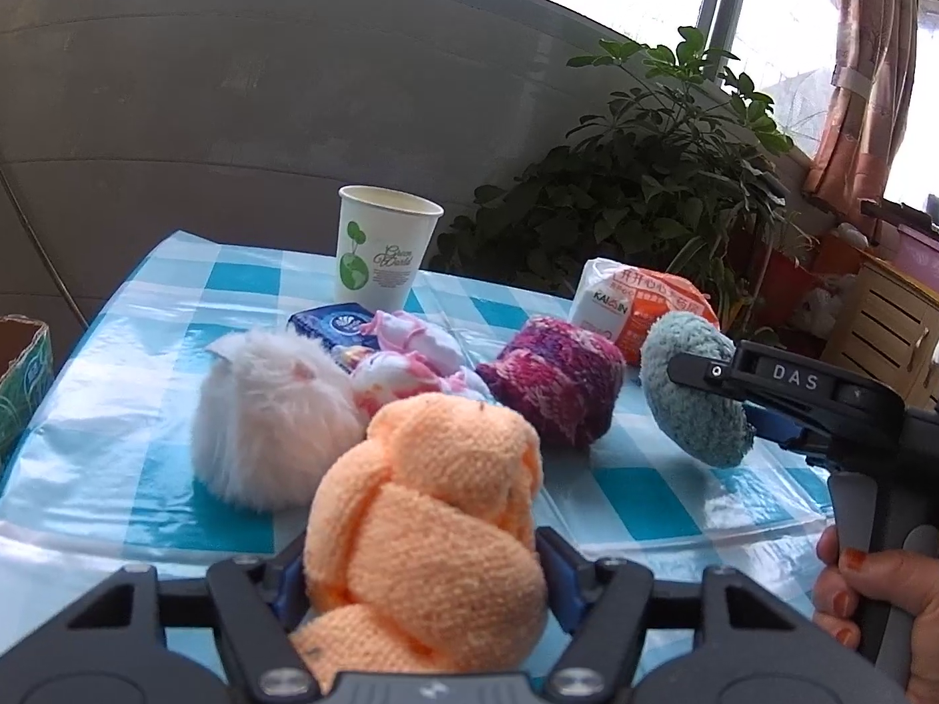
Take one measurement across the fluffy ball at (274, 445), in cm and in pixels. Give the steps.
True span ≈ 6.5 cm
Endpoints: (261, 511), (297, 335)
Apparent span = √((297 − 261)² + (511 − 335)²) = 180 px
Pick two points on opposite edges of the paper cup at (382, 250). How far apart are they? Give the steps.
True span ≈ 5.8 cm
Endpoints: (337, 242), (423, 258)
Apparent span = √((423 − 337)² + (258 − 242)²) = 87 px
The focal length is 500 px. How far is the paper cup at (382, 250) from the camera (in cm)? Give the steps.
Distance = focal length × true span ÷ apparent span = 500 × 5.8 ÷ 87 = 33.3 cm
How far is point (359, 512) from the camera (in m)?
0.11
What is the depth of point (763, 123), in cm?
58.6
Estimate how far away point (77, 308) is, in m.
0.81
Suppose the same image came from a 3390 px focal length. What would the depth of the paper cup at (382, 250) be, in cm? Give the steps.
Distance = focal length × true span ÷ apparent span = 3390 × 5.8 ÷ 87 = 226.0 cm
